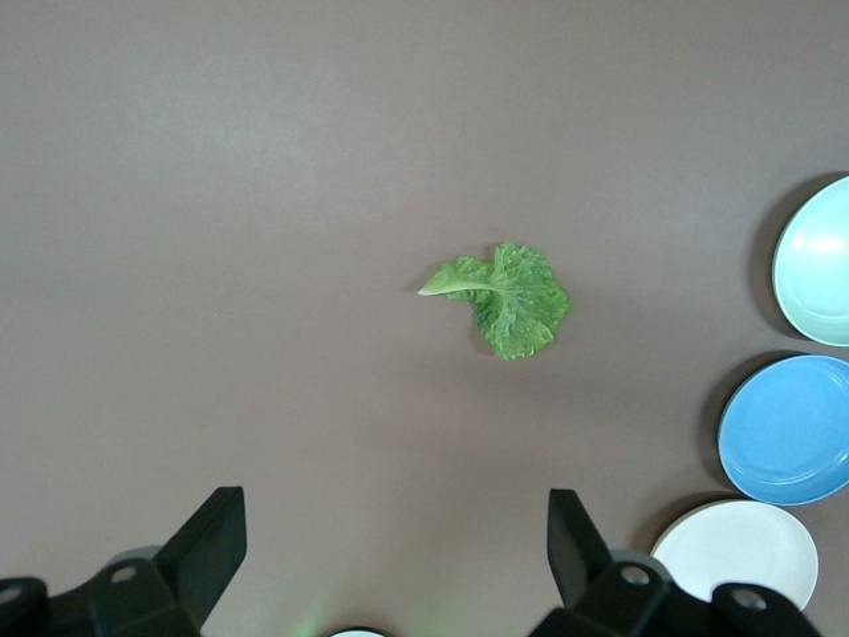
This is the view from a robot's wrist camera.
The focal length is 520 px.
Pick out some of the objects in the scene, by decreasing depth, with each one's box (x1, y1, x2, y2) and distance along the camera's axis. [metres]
white plate: [651, 500, 818, 609]; 0.677 m
blue plate: [719, 354, 849, 506]; 0.642 m
white plate: [773, 178, 849, 346]; 0.589 m
green lettuce leaf: [419, 243, 572, 360]; 0.587 m

